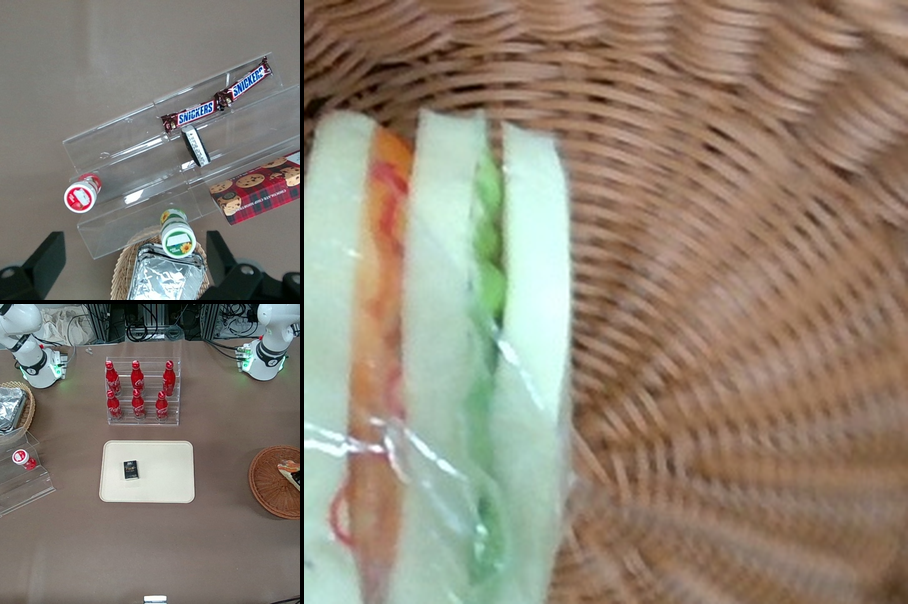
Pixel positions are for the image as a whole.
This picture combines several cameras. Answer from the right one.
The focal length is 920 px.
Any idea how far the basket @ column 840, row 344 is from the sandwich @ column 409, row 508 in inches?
Roughly 5.8 inches.
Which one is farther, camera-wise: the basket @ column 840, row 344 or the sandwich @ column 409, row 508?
The basket, it's more distant.
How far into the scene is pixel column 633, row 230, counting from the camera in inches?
9.5 inches from the camera.
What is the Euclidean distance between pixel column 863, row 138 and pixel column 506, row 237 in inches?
Close to 4.2 inches.
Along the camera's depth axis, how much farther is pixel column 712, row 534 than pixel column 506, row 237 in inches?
Just about 4.3 inches.
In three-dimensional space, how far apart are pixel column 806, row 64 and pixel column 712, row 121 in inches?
roughly 1.2 inches
